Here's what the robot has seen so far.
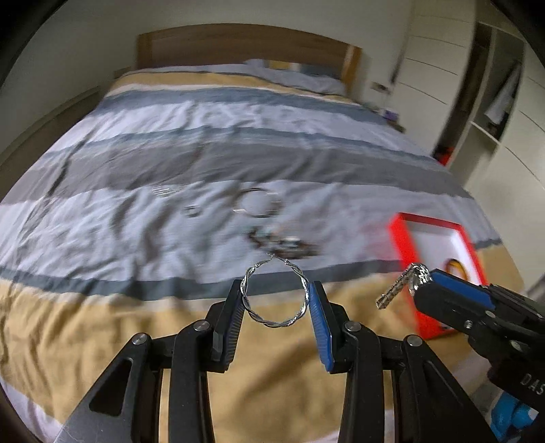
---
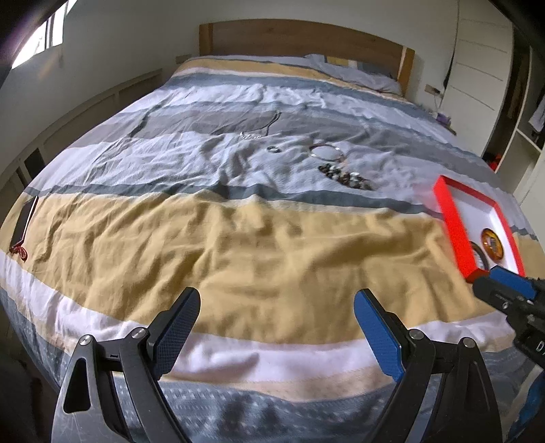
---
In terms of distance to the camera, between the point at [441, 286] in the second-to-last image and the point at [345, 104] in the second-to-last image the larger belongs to the point at [345, 104] in the second-to-last image.
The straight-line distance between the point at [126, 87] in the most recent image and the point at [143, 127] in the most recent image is 134.1cm.
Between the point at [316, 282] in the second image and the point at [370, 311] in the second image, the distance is 8.6cm.
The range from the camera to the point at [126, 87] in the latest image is 102.3cm.
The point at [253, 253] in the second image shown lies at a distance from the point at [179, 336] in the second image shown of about 12.8cm.
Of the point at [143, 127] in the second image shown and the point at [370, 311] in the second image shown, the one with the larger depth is the point at [143, 127] in the second image shown.
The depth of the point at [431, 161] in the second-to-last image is 66.4cm.
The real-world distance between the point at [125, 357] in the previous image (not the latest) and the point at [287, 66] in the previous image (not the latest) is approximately 176.9cm.
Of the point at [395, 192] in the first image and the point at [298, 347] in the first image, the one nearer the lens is the point at [298, 347] in the first image.
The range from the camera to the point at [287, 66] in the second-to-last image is 123.4cm.
